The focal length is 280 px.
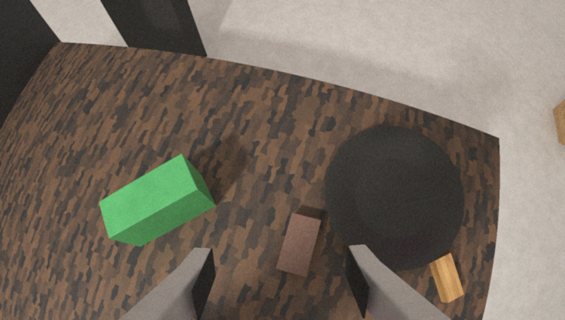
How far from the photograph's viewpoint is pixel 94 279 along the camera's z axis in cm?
35.7

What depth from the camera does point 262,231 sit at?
38.2 cm

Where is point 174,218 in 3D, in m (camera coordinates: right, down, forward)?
(-0.144, 0.078, 0.357)

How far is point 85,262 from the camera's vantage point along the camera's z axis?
1.206 ft

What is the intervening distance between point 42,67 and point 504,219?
1.826 metres

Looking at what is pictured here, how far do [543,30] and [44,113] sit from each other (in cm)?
316.3

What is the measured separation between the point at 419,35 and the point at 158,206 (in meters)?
1.688

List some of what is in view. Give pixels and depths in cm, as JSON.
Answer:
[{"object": "block", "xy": [298, 245], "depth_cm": 35.2}, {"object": "plate", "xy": [395, 196], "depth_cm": 38.7}]

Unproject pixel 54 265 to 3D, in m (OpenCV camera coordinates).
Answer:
(-0.399, 0.185, 0.364)

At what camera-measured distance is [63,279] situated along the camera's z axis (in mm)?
355

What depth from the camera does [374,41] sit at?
4.692 ft

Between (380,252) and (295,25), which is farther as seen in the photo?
(295,25)

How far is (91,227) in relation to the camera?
1.283 ft

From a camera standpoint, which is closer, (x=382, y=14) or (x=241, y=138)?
(x=241, y=138)

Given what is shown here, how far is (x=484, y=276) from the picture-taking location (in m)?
0.332

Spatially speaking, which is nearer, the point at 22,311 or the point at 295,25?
the point at 22,311

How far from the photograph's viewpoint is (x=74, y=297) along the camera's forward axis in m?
0.344

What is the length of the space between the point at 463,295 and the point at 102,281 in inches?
21.54
